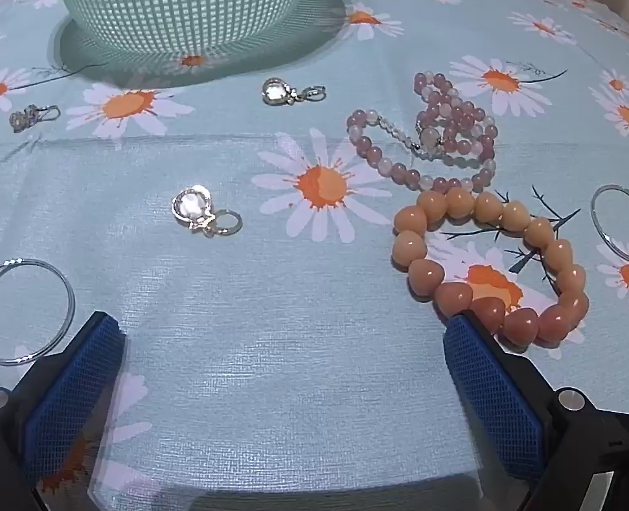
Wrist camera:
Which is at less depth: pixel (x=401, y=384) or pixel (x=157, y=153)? Pixel (x=401, y=384).
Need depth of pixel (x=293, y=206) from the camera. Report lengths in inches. ~5.7 in.
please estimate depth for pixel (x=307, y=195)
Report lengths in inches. ~5.8 in.
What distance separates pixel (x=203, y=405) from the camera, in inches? ~3.9 in.
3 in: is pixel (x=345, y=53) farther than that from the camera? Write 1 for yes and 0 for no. 1
